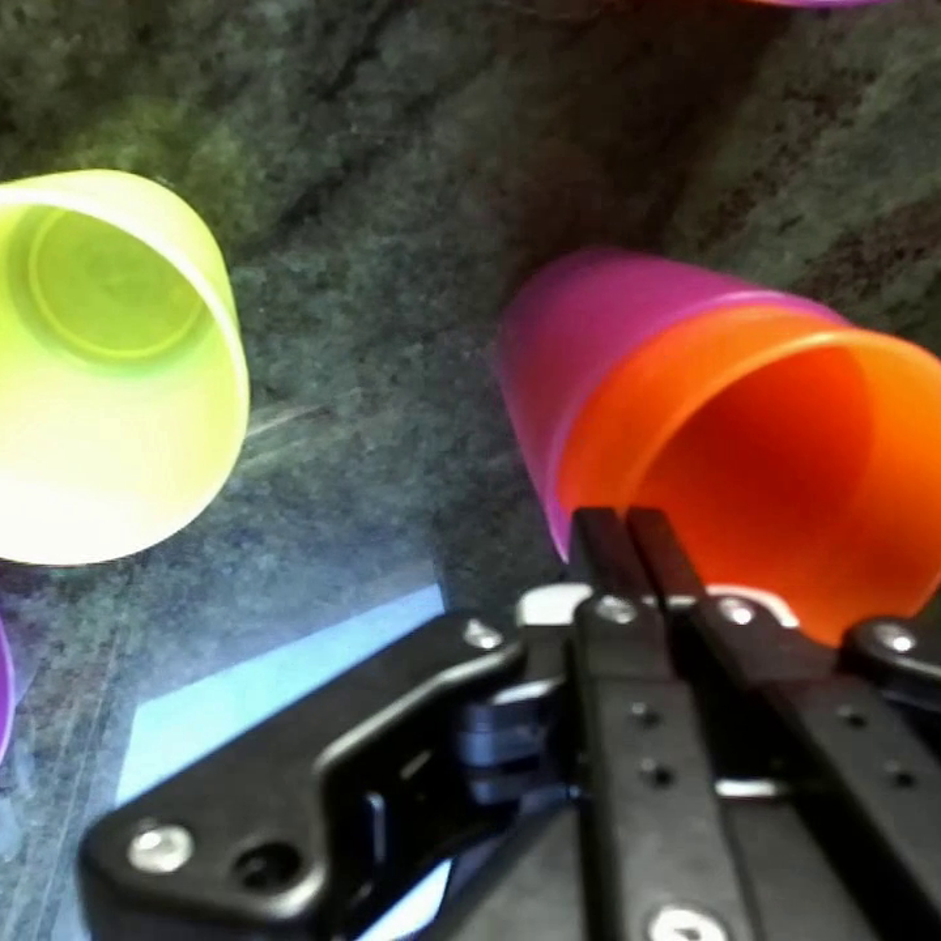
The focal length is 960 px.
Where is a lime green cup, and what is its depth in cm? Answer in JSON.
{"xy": [35, 367], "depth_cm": 25.1}
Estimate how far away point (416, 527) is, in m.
0.305
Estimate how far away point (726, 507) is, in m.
0.237
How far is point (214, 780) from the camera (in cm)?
9.4
